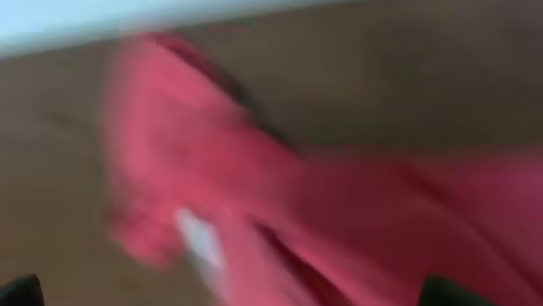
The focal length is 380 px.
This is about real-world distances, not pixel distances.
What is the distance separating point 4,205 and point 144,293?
0.17m

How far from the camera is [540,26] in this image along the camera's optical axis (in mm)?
316

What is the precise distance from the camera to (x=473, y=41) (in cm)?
31.9

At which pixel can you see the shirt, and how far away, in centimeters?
[326, 238], 26.6 centimeters

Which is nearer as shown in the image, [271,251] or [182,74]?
[271,251]

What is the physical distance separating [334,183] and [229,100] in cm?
11.7

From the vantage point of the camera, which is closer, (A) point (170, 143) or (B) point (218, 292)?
(B) point (218, 292)

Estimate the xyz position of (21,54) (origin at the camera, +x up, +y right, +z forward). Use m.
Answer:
(0.113, -0.285, 0.406)

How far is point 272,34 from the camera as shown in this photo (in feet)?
1.17

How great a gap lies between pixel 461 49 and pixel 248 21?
0.18m

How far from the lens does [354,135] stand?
0.982 feet

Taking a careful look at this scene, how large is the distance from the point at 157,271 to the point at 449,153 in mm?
227

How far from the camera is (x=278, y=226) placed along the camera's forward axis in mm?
274

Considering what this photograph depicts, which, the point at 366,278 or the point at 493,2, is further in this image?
the point at 493,2

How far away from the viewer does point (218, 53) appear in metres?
0.36

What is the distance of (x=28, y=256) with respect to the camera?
295 millimetres

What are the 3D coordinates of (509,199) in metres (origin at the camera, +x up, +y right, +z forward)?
(-0.031, 0.152, 0.262)

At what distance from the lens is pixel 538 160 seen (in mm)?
271
